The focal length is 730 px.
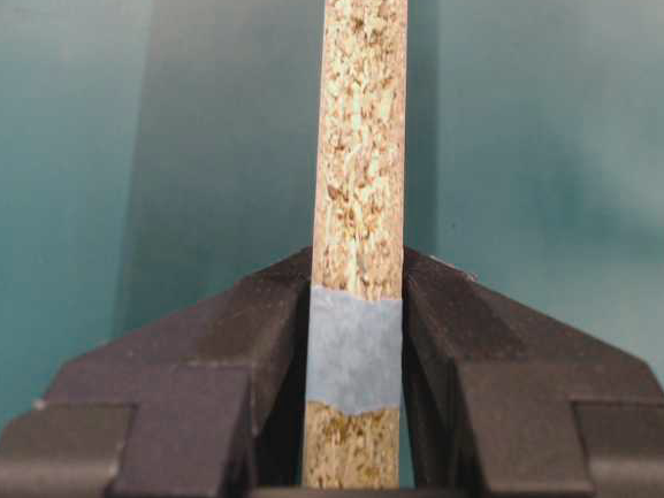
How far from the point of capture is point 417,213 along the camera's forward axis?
17.4 centimetres

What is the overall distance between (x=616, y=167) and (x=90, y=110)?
0.128 metres

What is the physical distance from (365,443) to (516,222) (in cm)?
6.7

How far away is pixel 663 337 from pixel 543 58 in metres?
0.074

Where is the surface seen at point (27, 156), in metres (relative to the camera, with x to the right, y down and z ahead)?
(-0.072, -0.022, 0.171)

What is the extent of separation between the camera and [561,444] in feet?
0.237

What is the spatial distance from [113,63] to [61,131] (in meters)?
0.021

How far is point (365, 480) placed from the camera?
140 mm

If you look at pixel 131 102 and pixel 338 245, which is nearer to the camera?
pixel 338 245

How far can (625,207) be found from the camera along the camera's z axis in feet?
0.583

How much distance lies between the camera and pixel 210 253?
0.557 feet

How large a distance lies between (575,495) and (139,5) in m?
0.155

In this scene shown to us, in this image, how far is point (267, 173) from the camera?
17.4 cm

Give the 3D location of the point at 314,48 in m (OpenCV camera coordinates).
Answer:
(-0.004, -0.049, 0.179)

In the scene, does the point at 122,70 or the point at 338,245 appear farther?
the point at 122,70

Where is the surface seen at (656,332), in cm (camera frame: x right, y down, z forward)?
(7.7, 2.0, 17.4)

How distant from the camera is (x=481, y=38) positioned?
18.3 centimetres

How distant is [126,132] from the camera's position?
17.3cm

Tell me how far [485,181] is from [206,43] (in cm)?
7.6

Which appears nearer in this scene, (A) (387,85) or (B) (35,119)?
(A) (387,85)

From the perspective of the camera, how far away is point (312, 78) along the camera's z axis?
0.585ft
